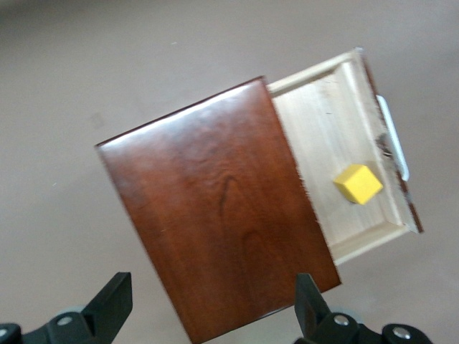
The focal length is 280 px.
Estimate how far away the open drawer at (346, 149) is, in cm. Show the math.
True size ≈ 32.3 cm
Endpoints: (314, 65), (383, 243)
Apparent size = √((383 − 314)² + (243 − 65)²) = 191 px
Depth = focal length × true size ÷ apparent size = 280 × 32.3 ÷ 191 = 47.4 cm
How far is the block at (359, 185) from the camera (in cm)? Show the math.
True size ≈ 6.5 cm
Endpoints: (345, 169), (370, 198)
Apparent size = √((370 − 345)² + (198 − 169)²) = 38 px
Depth = focal length × true size ÷ apparent size = 280 × 6.5 ÷ 38 = 47.9 cm
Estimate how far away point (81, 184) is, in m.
0.597
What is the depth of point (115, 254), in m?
0.620
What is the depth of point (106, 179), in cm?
59.9
